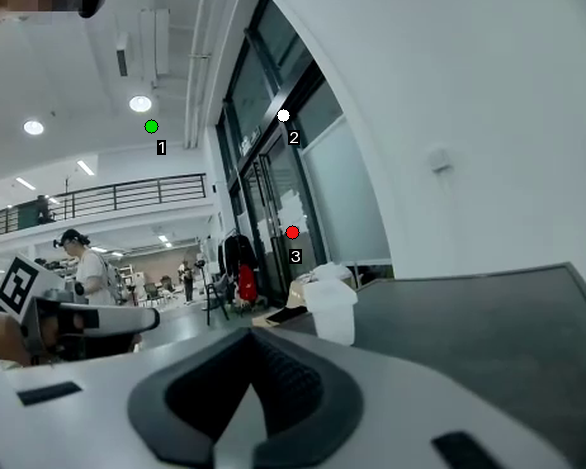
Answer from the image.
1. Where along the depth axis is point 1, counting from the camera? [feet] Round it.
13 ft
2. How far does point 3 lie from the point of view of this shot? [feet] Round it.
8 ft
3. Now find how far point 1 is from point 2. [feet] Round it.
14 ft
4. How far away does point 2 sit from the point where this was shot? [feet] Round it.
7 ft
